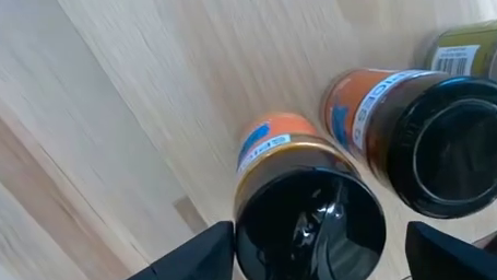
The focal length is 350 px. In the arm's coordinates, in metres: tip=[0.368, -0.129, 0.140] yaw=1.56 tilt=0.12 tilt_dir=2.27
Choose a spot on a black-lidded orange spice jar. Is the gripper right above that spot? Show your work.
Black-lidded orange spice jar: pixel (307, 208)
Spot straight below the gripper: (322, 235)
Gap right in the picture ~ -0.006 m
Gap up in the picture ~ 0.013 m
Picture right, in the arm's axes = (cos(yaw), sin(yaw)) = (cos(1.56), sin(1.56)) = (0.011, 1.000)
Picture up, in the arm's axes = (-sin(yaw), cos(yaw)) = (-1.000, 0.011)
Move = gap right * picture right + gap up * picture up = -0.006 * (0.011, 1.000) + 0.013 * (-1.000, 0.011) = (-0.013, -0.006) m
Goal = tip + move = (0.368, -0.129) + (-0.013, -0.006) = (0.355, -0.135) m
Length of the move = sqrt((-0.013)**2 + (-0.006)**2) = 0.014 m
Lined up (within 0.02 m)? 0.014 < 0.02, so yes
